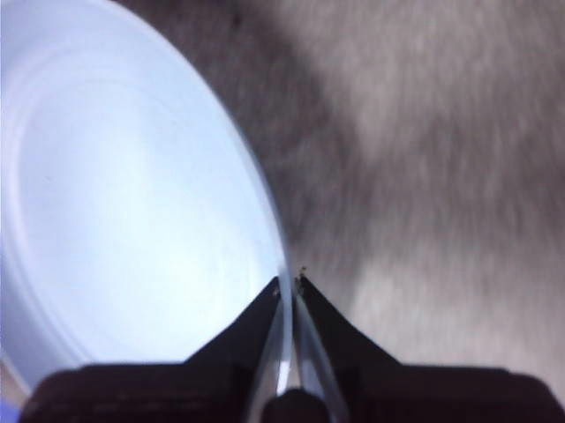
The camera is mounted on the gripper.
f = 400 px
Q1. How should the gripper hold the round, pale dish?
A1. Gently, by its rim

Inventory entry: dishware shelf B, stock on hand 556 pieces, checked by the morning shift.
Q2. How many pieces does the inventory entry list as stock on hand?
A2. The entry lists 556 pieces on hand.

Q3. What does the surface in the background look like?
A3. It is a blurry, mottled grey-brown surface.

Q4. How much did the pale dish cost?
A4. The photo can't show what the dish cost, so I can't tell.

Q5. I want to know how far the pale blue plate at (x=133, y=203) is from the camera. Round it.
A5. 17 cm

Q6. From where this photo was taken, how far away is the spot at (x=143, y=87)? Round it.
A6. 15 cm

